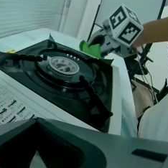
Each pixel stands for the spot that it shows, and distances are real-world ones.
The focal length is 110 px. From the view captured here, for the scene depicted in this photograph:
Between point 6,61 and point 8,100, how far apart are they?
0.289 ft

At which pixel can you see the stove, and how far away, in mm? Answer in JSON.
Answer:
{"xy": [43, 76], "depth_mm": 176}

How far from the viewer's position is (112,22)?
29.2cm

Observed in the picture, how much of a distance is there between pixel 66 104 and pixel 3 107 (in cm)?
8.3

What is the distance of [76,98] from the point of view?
6.71 inches

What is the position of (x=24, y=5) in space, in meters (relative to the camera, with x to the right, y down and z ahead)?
(-0.285, -0.436, 0.435)

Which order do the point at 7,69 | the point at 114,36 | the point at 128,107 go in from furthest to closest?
the point at 128,107, the point at 114,36, the point at 7,69

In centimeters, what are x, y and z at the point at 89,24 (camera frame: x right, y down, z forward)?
(17.2, -103.2, 183.7)

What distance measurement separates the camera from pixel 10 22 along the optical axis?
0.398m

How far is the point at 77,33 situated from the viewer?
1.959 metres

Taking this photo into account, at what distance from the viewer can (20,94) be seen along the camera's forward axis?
12.5 cm

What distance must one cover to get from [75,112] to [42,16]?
77.9cm

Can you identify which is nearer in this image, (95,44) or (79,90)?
(79,90)

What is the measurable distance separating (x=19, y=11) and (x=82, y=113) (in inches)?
23.26

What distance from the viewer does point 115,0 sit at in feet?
3.937

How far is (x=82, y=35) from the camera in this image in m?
1.964

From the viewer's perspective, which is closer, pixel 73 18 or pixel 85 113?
pixel 85 113

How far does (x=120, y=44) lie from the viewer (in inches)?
12.08
